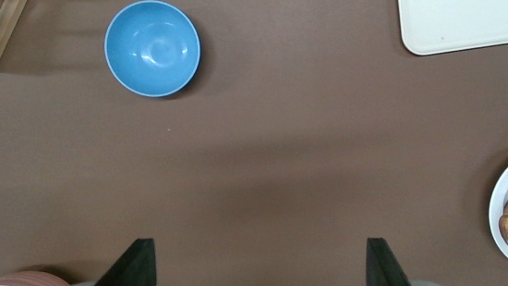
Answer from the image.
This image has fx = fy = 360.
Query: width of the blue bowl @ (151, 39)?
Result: 13.6 centimetres.
